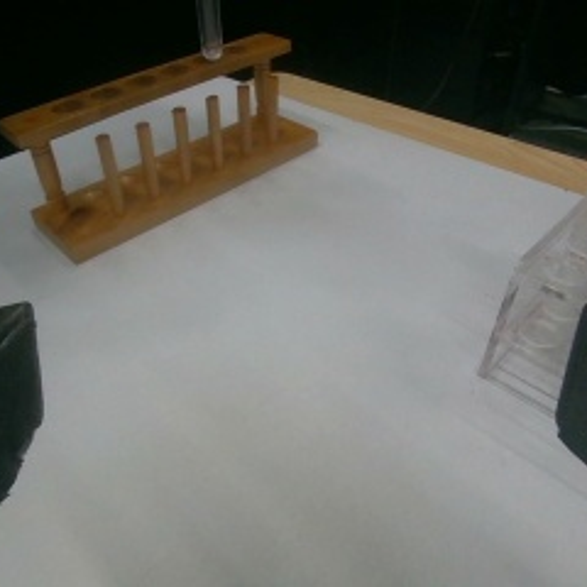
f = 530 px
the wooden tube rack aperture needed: 0.104 metres.
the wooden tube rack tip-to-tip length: 0.201 metres.
